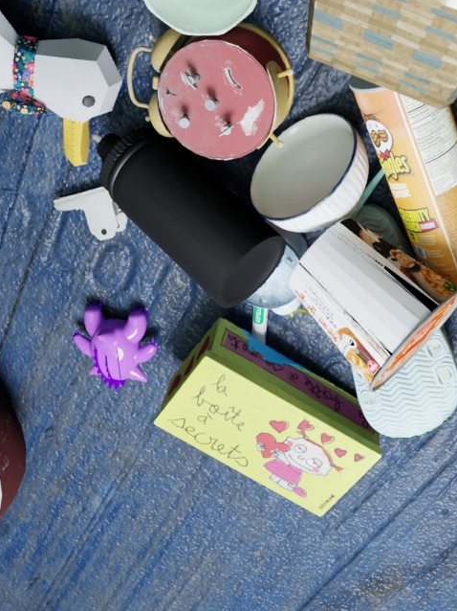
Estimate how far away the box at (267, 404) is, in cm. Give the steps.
Edge pixels: (179, 365), (362, 476)
True size across the line of sight: about 23.2 cm
Apparent size = sqrt((362 - 179)^2 + (476 - 365)^2) = 214 px
Focal length: about 880 px
Distance = focal length * true size / apparent size = 880 * 23.2 / 214 = 95.4 cm
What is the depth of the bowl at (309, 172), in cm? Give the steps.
Edge pixels: (309, 116), (309, 233)
True size across the line of sight: about 10.9 cm
Apparent size = 233 - 116 = 117 px
Distance = focal length * true size / apparent size = 880 * 10.9 / 117 = 82.0 cm
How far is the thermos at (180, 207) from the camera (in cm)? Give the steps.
Edge pixels: (106, 134), (264, 285)
True size across the line of sight: about 20.9 cm
Apparent size = sqrt((264 - 106)^2 + (285 - 134)^2) = 219 px
Distance = focal length * true size / apparent size = 880 * 20.9 / 219 = 84.0 cm
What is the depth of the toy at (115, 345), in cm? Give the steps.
Edge pixels: (101, 303), (101, 378)
True size across the line of sight: about 8.4 cm
Apparent size = 378 - 303 = 75 px
Distance = focal length * true size / apparent size = 880 * 8.4 / 75 = 98.6 cm
